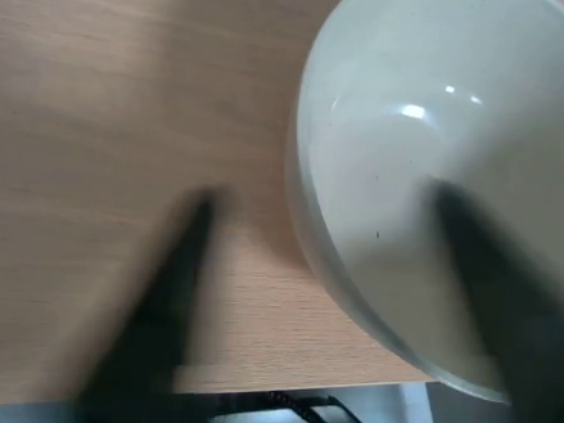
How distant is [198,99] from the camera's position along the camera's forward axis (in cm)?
16.5

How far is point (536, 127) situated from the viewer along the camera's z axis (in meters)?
0.167

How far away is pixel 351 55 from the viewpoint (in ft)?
0.506

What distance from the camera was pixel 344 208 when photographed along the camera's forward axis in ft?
0.547

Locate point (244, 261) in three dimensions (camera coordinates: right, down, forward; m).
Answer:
(-0.014, 0.018, 0.153)

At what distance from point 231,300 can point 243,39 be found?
10.7 centimetres

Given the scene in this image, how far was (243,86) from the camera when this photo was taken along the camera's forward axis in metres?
0.171

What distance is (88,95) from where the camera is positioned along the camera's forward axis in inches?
6.00

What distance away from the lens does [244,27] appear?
0.178 m

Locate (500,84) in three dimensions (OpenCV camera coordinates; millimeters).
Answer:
(89, -52, 166)

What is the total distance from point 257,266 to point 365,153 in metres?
0.064

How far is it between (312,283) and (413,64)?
0.314 ft

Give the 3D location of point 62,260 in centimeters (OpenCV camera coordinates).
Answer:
(-7.1, 1.6, 13.6)

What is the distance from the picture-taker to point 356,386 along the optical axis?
15.6 cm

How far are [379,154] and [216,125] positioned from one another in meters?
0.067

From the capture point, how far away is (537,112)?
0.163m

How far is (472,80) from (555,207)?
63 millimetres

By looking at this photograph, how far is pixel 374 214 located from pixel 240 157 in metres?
0.058
